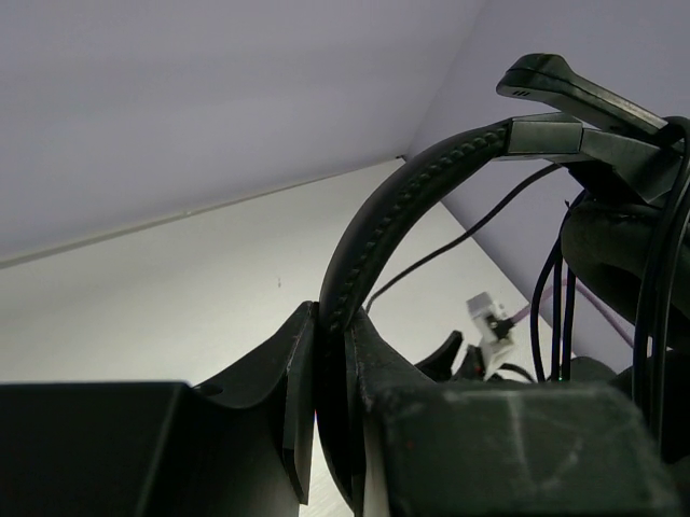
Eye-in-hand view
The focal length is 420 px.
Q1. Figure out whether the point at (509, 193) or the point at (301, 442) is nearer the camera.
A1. The point at (301, 442) is the nearer one.

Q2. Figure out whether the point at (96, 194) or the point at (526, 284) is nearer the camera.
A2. The point at (96, 194) is the nearer one.

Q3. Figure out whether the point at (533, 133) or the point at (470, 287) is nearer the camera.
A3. The point at (533, 133) is the nearer one.

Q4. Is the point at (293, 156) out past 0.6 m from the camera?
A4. Yes.

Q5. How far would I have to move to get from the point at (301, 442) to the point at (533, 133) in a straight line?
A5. Approximately 0.105 m.

